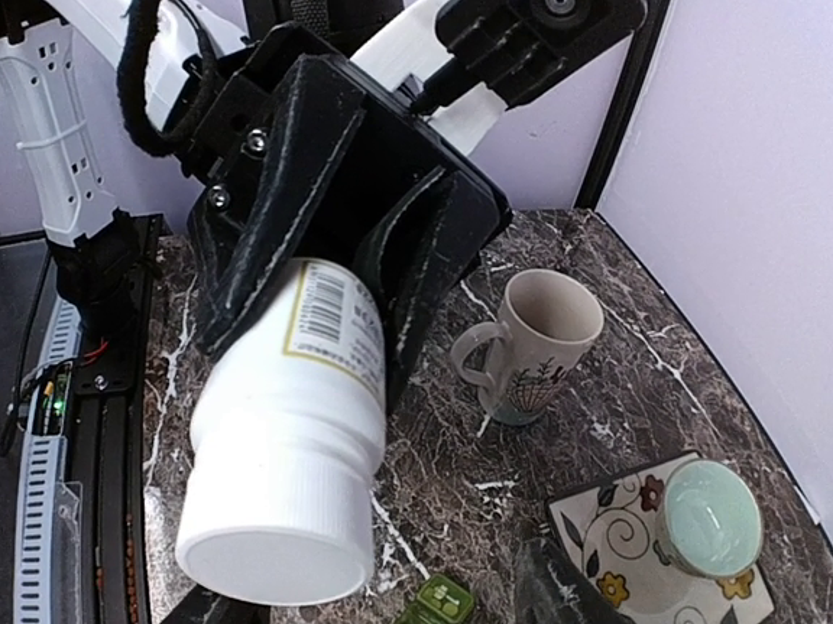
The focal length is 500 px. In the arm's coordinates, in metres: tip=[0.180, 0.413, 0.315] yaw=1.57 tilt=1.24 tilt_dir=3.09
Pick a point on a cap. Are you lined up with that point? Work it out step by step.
Cap: pixel (275, 543)
Spot straight below the gripper: below the picture
Offset right in the picture ≈ -0.020 m
Offset up in the picture ≈ -0.010 m (measured in the arm's xy plane; from this camera angle, the point appears above the landing spot)
Picture right, in the arm's axes = (cos(yaw), sin(yaw)) = (cos(1.57), sin(1.57)) = (0.001, 1.000)
Picture up, in the arm's axes = (-sin(yaw), cos(yaw)) = (-1.000, 0.001)
Move = offset right × picture right + offset up × picture up = -0.020 × (0.001, 1.000) + (-0.010) × (-1.000, 0.001) = (0.010, -0.020) m
New position = tip + move = (0.180, 0.413) + (0.010, -0.020) = (0.190, 0.393) m
Length of the move = √(0.010² + (-0.020)²) = 0.022 m
Lined up (within 0.02 m)? 0.022 ≥ 0.02, so no
